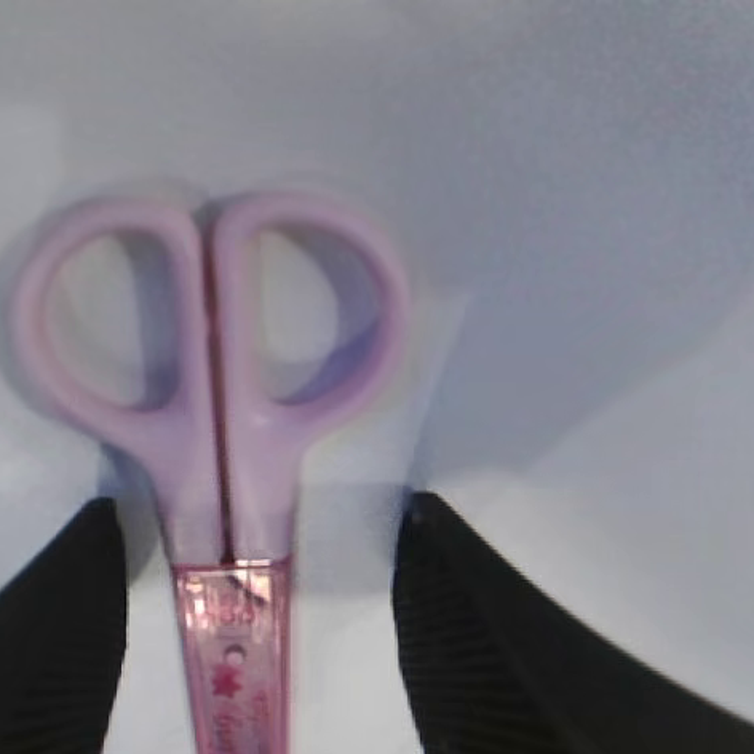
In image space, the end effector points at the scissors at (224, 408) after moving up.
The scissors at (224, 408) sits 4.3 in from the camera.
